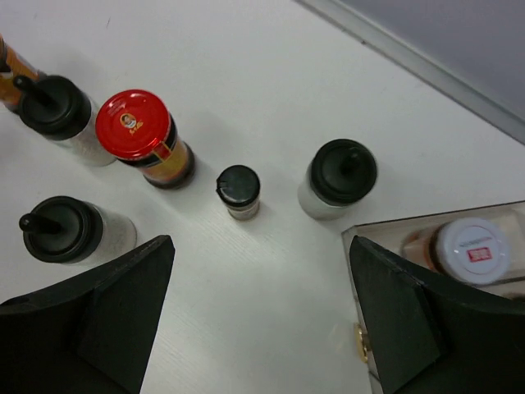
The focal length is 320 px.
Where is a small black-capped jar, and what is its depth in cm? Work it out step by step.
Position in the image: (239, 191)
Endpoints: (216, 192), (259, 192)
Apparent size = 259 − 216 = 43 px
Physical size ≈ 3.9 cm
Distance from the camera = focal length × physical size ÷ apparent size = 320 × 3.9 ÷ 43 = 29.0 cm
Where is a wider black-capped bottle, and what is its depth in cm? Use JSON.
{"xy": [338, 176], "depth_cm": 29.5}
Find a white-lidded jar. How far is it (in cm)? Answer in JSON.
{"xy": [467, 250], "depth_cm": 29.1}
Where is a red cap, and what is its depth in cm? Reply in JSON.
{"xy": [140, 135], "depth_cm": 27.8}
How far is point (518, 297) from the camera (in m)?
0.375
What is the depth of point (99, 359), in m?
0.084
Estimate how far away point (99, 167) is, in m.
0.409
